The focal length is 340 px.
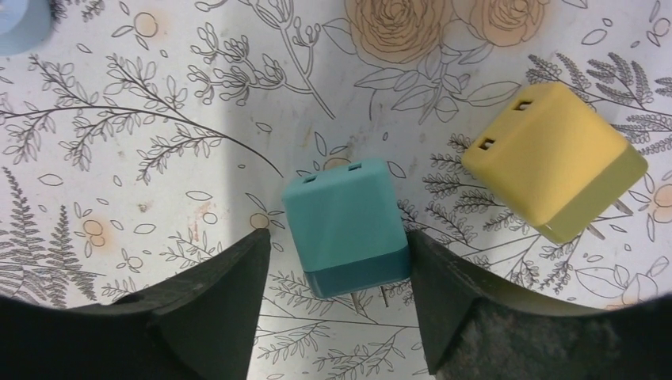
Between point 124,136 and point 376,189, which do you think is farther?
point 124,136

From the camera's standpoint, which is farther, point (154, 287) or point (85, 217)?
point (85, 217)

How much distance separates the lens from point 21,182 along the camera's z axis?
5.96 inches

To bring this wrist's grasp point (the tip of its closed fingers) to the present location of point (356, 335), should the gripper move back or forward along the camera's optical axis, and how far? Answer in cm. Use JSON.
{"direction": "forward", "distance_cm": 1.9}

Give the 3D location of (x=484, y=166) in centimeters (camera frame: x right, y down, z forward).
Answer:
(5.1, -1.0, 11.9)

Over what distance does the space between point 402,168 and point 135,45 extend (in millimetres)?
117

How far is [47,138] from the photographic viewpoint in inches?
5.72

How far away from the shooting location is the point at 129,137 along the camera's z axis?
0.14 metres

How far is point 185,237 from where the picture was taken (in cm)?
15.6

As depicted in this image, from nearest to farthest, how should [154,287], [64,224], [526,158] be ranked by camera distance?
[154,287], [526,158], [64,224]

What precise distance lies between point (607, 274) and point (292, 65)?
0.544 feet

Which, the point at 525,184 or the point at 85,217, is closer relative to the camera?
the point at 525,184

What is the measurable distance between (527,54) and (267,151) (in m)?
0.11

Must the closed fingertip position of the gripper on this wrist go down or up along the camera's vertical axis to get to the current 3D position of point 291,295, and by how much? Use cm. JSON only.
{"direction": "down", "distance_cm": 3.0}

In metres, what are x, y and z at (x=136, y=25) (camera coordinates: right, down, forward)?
(-0.078, -0.065, 0.131)

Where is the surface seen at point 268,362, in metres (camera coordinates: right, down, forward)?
(-0.036, 0.086, 0.175)

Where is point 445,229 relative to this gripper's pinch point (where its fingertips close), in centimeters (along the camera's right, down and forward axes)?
(4.8, -0.2, 0.1)

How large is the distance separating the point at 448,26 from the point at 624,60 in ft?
0.22

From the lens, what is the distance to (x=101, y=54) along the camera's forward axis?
13.5cm

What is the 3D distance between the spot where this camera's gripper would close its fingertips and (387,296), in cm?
4.0

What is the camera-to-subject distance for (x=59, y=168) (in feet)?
0.49

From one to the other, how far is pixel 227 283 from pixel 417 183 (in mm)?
88

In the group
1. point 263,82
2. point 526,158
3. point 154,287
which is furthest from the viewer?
point 263,82

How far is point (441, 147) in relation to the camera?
140 millimetres

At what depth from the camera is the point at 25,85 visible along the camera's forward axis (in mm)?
139

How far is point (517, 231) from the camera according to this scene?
0.15 m

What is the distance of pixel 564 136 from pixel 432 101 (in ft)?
0.16
